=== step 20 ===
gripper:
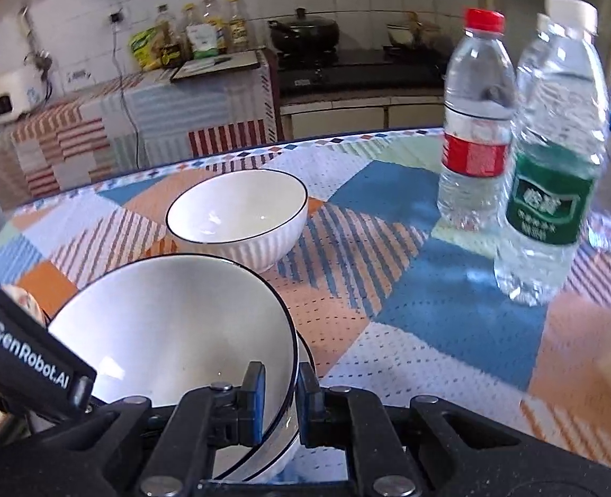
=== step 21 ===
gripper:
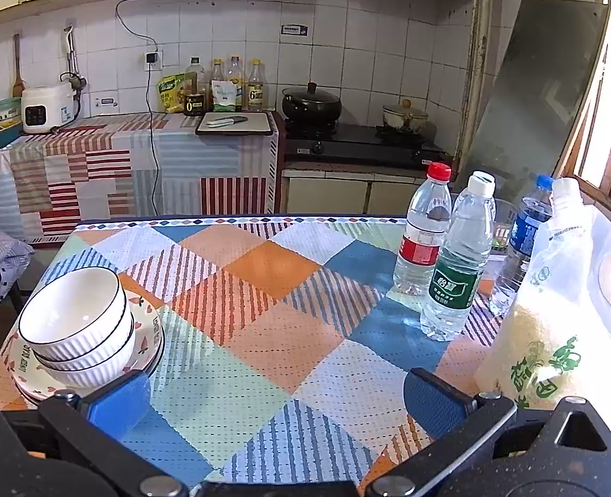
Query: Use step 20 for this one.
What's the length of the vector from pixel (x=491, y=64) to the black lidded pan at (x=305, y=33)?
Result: 1195 millimetres
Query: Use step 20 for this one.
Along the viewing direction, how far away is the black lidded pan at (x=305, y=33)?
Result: 1292 millimetres
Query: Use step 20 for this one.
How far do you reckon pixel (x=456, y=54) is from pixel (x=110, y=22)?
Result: 1584 millimetres
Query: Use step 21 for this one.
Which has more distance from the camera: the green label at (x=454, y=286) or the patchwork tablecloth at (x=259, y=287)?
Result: the patchwork tablecloth
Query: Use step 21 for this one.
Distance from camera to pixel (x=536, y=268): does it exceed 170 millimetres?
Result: yes
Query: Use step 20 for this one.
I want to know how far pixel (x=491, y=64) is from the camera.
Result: 283 millimetres
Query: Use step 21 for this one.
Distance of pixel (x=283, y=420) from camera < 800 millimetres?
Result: yes
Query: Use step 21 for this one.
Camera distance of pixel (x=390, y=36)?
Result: 1719 millimetres
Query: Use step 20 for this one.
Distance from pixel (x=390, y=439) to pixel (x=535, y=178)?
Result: 229 millimetres
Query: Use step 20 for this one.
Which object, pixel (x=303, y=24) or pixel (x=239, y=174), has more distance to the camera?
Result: pixel (x=303, y=24)
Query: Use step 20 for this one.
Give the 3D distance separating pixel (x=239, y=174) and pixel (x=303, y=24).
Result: 1191 millimetres
